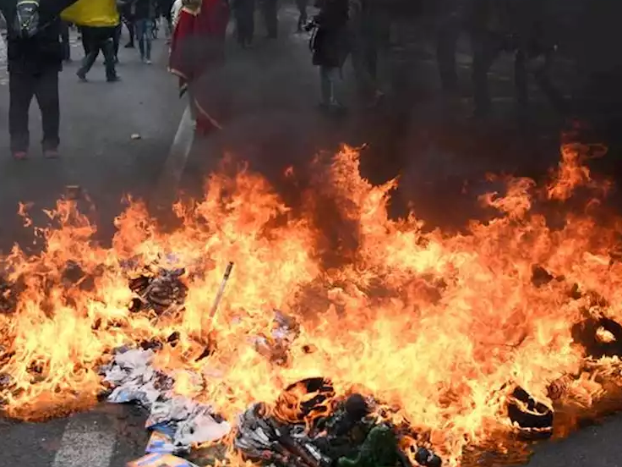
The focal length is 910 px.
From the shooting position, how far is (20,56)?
7.53 metres

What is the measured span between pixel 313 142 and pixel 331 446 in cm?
381

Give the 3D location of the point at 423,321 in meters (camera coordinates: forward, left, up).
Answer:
(4.14, -0.50, -0.40)

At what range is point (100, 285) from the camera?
4.50 meters

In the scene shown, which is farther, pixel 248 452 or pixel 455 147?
pixel 455 147

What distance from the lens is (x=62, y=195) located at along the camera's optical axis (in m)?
6.81

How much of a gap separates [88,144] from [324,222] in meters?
4.01

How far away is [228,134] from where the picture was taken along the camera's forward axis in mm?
7592

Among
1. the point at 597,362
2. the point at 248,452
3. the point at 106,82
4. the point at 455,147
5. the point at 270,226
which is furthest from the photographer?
the point at 106,82

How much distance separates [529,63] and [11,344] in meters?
3.53

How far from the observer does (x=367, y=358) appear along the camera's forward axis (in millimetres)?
3830

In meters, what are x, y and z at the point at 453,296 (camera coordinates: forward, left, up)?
(4.38, -0.67, -0.30)

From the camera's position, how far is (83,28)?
9489 millimetres

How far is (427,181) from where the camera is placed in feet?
21.6

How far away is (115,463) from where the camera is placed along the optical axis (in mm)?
3268

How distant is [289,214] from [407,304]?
1653 millimetres

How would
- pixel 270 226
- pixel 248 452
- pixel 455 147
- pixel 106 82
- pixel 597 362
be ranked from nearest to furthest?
1. pixel 248 452
2. pixel 597 362
3. pixel 270 226
4. pixel 455 147
5. pixel 106 82

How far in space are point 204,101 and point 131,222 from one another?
101 inches

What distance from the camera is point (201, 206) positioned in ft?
18.6

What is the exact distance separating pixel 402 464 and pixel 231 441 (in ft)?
2.07

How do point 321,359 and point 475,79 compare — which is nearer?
point 321,359

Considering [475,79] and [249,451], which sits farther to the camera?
[475,79]

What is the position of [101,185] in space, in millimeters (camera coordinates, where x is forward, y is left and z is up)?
(7235, 1679, 383)
